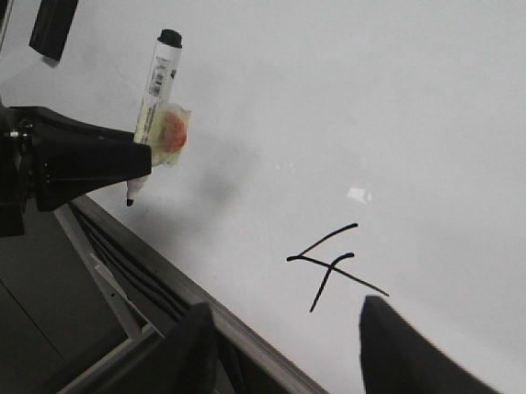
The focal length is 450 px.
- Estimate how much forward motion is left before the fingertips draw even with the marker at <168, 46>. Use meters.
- 0.219 meters
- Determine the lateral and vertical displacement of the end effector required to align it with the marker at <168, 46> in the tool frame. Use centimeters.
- 7.6 centimeters to the left / 6.8 centimeters up
